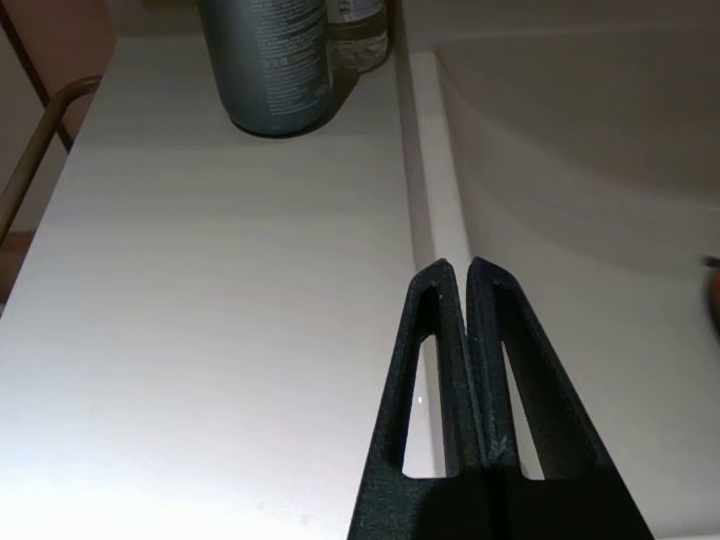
Q1. camera to the surface at (504, 38) distance pls
Use a full sentence.
A1. The camera sees the surface at (504, 38) at a depth of 46.6cm.

Q2. does the camera sit more than 98cm from the surface at (404, 126)
True or false?
A2. false

Q3. As seen in the photo, which lies farther from the camera: the surface at (156, 206) or the surface at (693, 406)? Use a full sentence.
A3. Of the surface at (156, 206) and the surface at (693, 406), the camera is farther from the surface at (156, 206).

Q4. Camera distance of the surface at (676, 264)? Use a full sentence.
A4. From the viewpoint of this photo, the surface at (676, 264) is 47.4cm away.

Q5. Estimate how far from the lens the surface at (564, 148) is. Tell me briefly.
A5. The surface at (564, 148) lies at roughly 51.1cm from the camera.

Q6. What's the length of the vector from the surface at (404, 126) to the surface at (693, 406)? Use a full sentence.
A6. Between the surface at (404, 126) and the surface at (693, 406), the distance is 27.6cm.

Q7. In this picture, how far from the camera is the surface at (325, 274)? Answer in a sentence.
A7. The distance from the camera to the surface at (325, 274) comes out to 42.5cm.

Q8. Any idea how far the surface at (504, 38) is from the surface at (156, 206)? Use a full sentence.
A8. distance from the surface at (504, 38) to the surface at (156, 206) is roughly 27.7cm

